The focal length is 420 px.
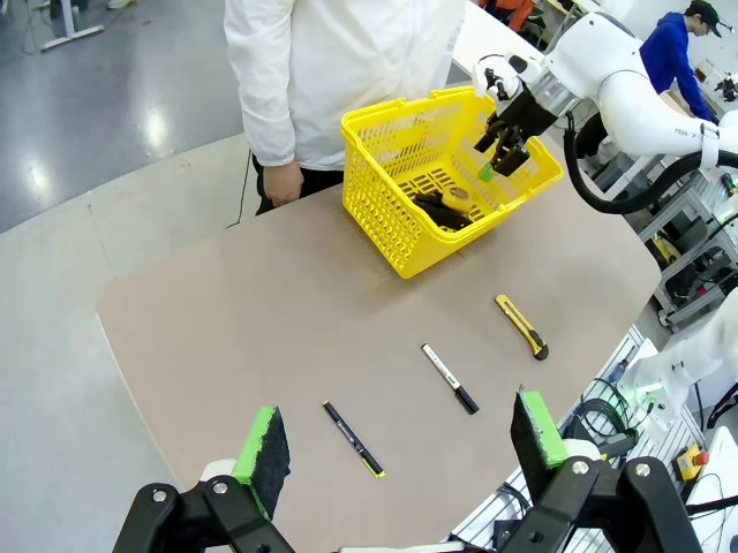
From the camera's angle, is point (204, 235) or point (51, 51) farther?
point (51, 51)

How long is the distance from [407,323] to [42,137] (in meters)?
2.18

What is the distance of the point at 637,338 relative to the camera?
1011 mm

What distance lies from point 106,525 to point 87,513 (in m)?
0.08

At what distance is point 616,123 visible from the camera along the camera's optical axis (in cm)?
45.5

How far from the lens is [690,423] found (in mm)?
927

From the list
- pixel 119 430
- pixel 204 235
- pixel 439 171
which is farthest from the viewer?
pixel 204 235

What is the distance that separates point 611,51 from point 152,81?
7.794 ft

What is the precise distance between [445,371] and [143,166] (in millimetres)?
1728

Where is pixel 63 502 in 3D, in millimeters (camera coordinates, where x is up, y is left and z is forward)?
(-748, 1027, 995)

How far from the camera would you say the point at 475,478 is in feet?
1.90

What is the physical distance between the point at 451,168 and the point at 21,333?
1.61 m

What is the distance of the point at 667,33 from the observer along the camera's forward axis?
145.3cm

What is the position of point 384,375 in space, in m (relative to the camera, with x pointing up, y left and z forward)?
(-0.142, -0.026, 0.624)

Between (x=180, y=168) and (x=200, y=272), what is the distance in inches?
54.59

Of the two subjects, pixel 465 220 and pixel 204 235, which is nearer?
pixel 465 220

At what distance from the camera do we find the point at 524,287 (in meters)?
0.78

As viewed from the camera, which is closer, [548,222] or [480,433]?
[480,433]

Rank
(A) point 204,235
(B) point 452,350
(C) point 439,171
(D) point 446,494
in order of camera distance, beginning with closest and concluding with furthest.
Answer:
1. (D) point 446,494
2. (B) point 452,350
3. (C) point 439,171
4. (A) point 204,235

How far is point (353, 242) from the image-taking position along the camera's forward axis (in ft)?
2.37

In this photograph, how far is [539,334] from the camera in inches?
29.11

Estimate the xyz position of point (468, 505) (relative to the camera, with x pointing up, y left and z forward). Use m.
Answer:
(-0.337, -0.152, 0.556)

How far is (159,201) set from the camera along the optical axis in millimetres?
1651
